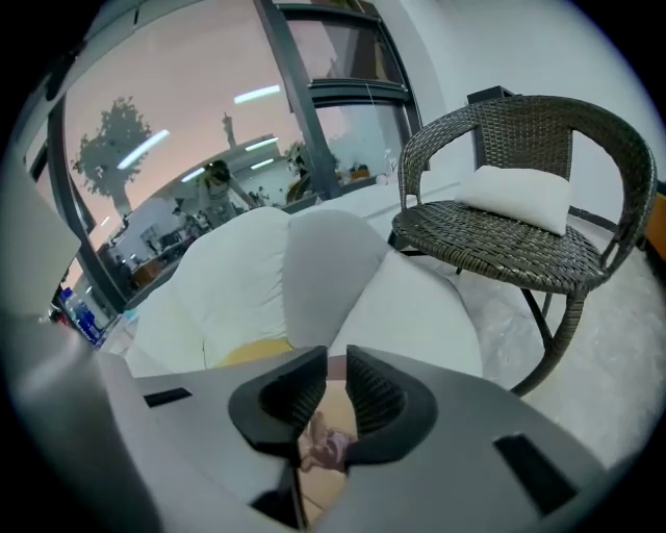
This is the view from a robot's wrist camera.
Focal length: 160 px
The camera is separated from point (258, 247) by 381 millimetres.
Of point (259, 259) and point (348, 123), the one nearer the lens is point (259, 259).
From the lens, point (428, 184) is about 909 millimetres away.
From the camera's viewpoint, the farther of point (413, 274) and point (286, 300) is point (286, 300).
